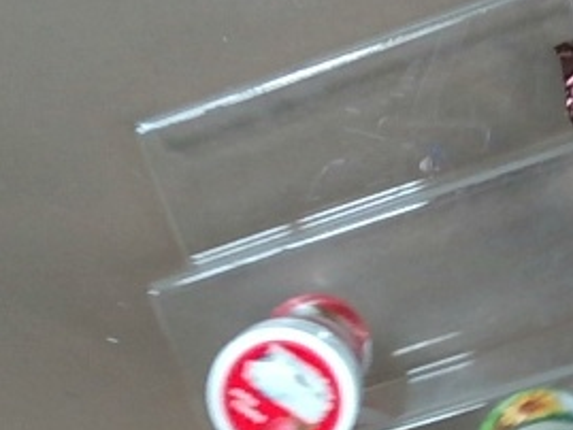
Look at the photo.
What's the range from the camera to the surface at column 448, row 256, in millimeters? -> Roughly 451 mm from the viewpoint.
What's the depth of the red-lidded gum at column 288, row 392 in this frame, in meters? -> Somewhere near 0.296 m.
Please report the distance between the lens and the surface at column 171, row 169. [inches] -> 18.9 in or so.
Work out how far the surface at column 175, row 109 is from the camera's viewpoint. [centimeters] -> About 47.7 cm from the camera.
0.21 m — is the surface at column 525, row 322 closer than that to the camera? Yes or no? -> No
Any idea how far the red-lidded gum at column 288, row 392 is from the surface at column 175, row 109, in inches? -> Best guess: 8.9 in.
